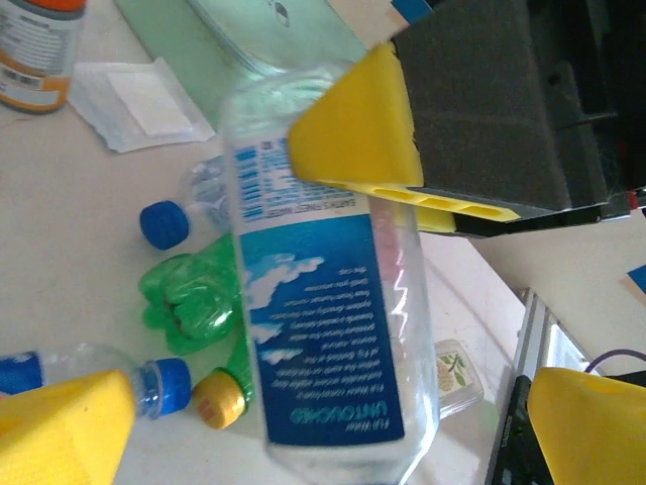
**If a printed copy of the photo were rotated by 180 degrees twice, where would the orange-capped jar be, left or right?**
Left.

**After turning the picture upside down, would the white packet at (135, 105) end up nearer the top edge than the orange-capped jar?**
Yes.

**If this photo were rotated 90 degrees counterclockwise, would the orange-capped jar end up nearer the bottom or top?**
Bottom.

